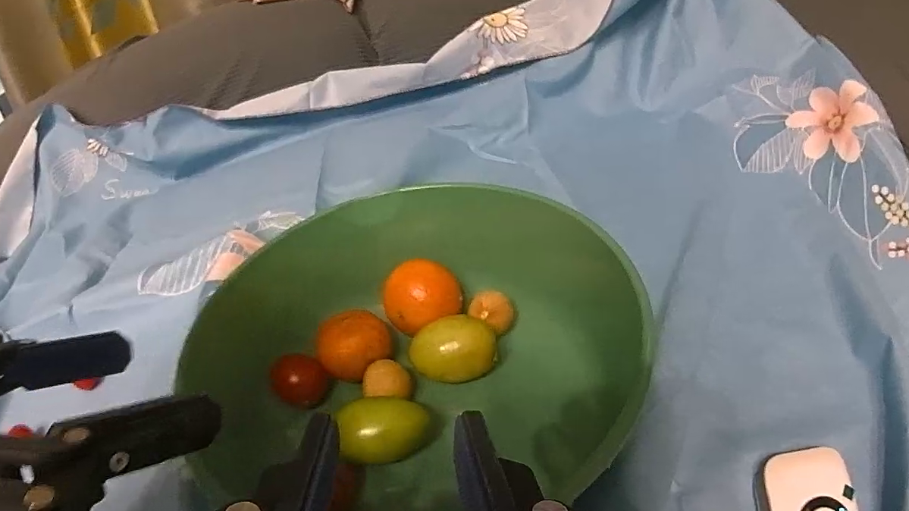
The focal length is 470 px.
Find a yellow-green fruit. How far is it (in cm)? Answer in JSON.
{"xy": [455, 347], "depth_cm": 23.6}
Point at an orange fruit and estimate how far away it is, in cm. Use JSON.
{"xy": [421, 293], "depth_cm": 25.9}
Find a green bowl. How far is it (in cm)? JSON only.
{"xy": [560, 402], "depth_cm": 22.1}
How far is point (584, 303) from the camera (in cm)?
22.3
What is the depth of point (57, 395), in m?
0.32
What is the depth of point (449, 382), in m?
0.24
